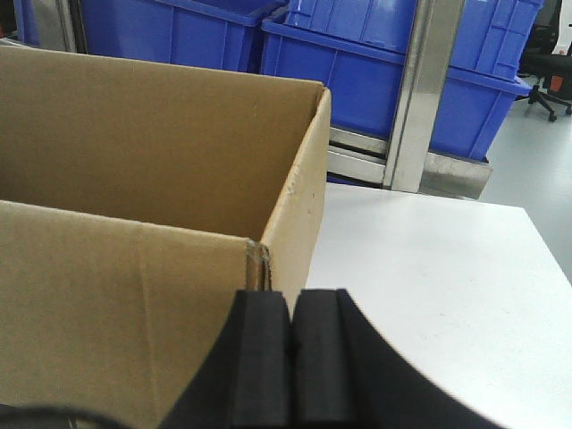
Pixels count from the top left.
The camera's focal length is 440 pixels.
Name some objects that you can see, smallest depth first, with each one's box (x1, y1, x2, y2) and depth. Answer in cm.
- cardboard box: [0, 48, 330, 428]; 49.3 cm
- blue plastic bin: [285, 0, 543, 80]; 71.5 cm
- blue plastic bin: [16, 0, 286, 72]; 75.8 cm
- blue plastic bin: [261, 14, 530, 160]; 76.6 cm

